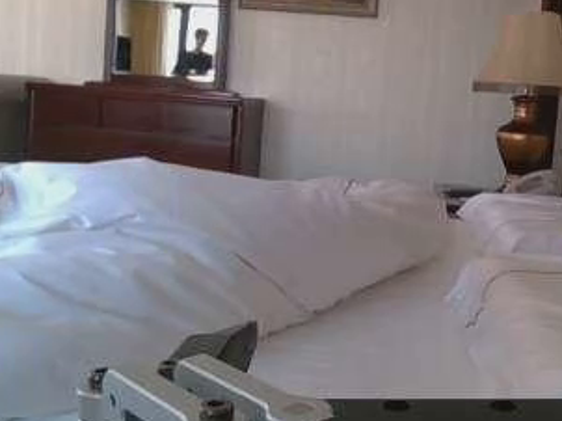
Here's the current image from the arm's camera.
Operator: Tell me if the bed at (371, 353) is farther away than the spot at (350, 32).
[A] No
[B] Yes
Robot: A
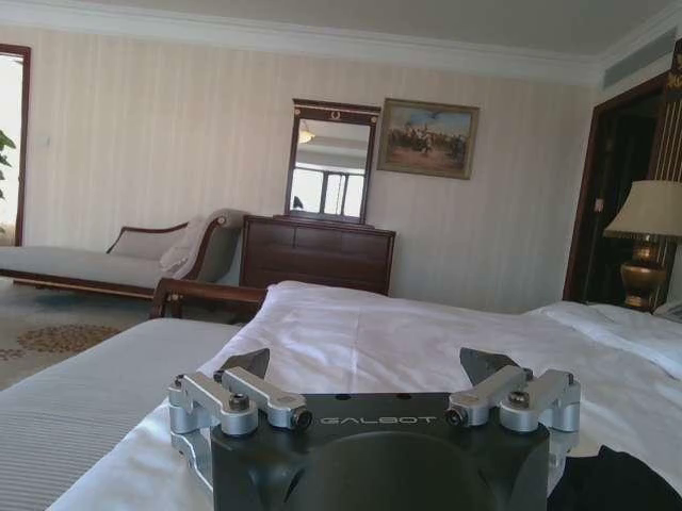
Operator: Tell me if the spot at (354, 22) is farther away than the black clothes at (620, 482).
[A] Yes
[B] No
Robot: A
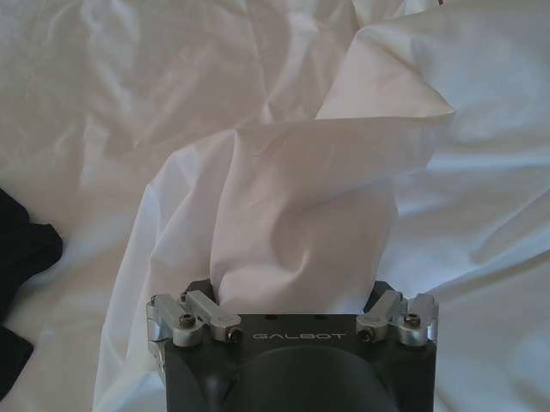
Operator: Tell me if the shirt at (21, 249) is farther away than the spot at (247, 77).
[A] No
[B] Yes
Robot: A
